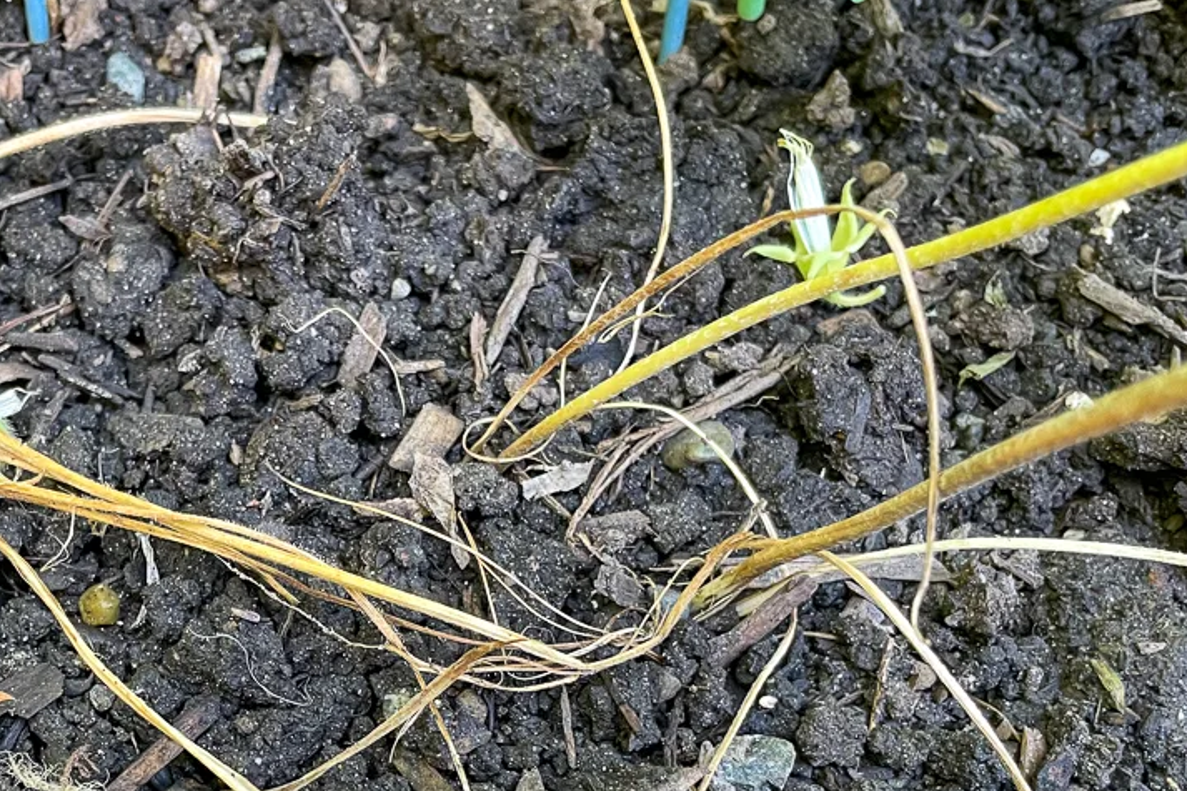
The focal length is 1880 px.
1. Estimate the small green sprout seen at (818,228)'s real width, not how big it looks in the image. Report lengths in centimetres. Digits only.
2.4
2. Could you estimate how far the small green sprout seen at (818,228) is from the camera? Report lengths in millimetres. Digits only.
392
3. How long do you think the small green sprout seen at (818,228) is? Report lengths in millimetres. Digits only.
37
